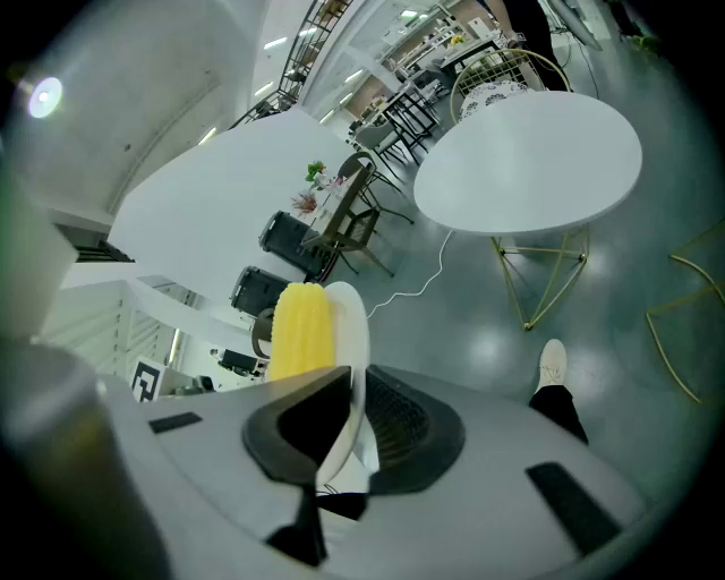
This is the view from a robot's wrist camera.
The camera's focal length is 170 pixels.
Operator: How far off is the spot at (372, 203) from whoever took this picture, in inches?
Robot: 89.4in
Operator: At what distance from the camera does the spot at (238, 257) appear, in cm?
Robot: 234.5cm
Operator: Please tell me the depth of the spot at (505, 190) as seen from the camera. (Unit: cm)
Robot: 20.1cm
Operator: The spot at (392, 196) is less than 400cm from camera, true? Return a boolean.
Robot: true
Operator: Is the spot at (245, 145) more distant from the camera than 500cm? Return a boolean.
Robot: false
